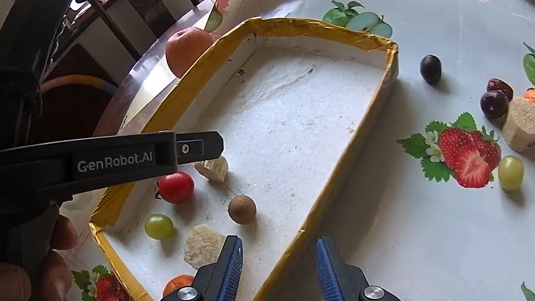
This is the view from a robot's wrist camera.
**From this photo, how wide is the small round brown fruit at 242,208 in cm?**
approx. 2.1 cm

**what is distance of the green grape at 158,225 to the camera
I need it in cm.**
approx. 21.2 cm

**Tell me the distance from the viewpoint to the red tomato at 175,186. I need it in cm.**
approx. 22.0 cm

